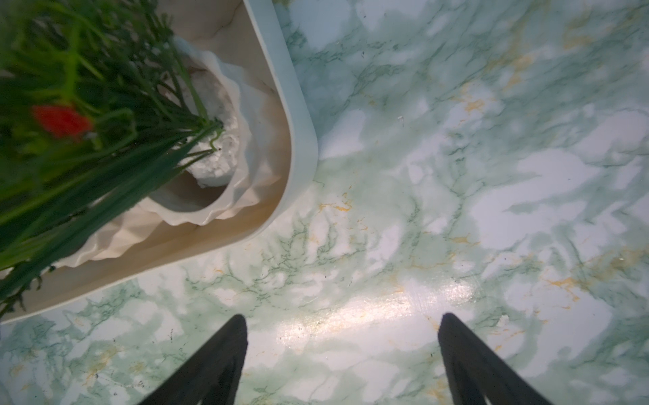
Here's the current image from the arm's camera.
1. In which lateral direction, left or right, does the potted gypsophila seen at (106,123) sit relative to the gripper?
left
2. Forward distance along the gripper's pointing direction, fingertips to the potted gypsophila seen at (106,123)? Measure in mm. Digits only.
9
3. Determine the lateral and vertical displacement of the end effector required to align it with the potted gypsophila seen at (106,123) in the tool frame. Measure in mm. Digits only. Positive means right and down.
(-72, -76)
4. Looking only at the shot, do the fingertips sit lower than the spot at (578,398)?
no
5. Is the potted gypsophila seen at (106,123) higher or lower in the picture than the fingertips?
higher
